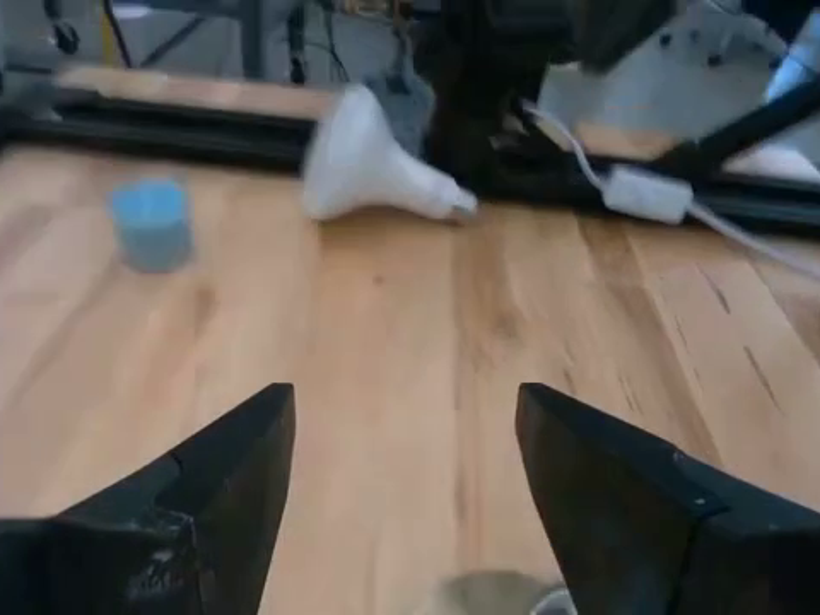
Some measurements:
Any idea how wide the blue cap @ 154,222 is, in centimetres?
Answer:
Approx. 4.5 centimetres
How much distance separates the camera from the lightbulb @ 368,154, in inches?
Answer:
Approx. 14.5 inches
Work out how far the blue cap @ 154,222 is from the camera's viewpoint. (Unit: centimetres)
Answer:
Approx. 33.2 centimetres
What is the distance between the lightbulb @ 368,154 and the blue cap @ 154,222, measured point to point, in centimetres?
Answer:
Approx. 14.3 centimetres
